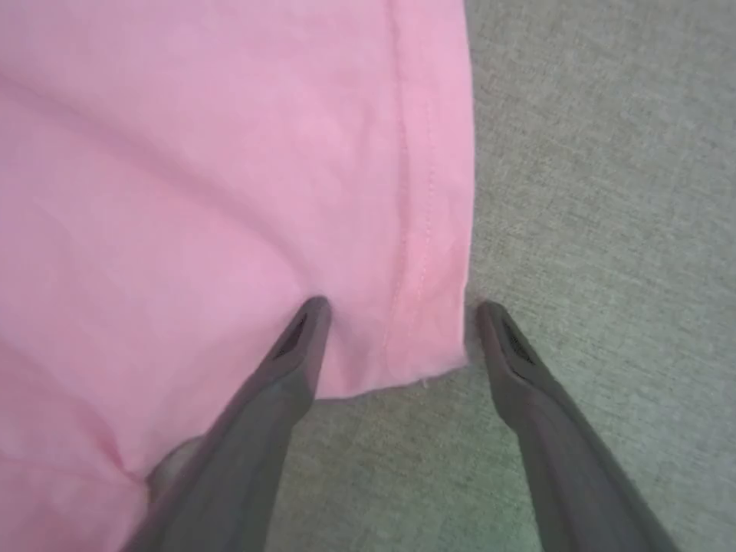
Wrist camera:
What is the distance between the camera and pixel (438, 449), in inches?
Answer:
3.8in
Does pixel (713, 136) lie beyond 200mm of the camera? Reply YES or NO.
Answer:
NO
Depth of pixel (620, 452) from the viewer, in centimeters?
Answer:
9.3cm
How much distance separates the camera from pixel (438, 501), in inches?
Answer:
3.8in
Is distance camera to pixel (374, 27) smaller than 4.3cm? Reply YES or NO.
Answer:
NO
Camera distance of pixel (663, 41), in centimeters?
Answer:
10.5cm
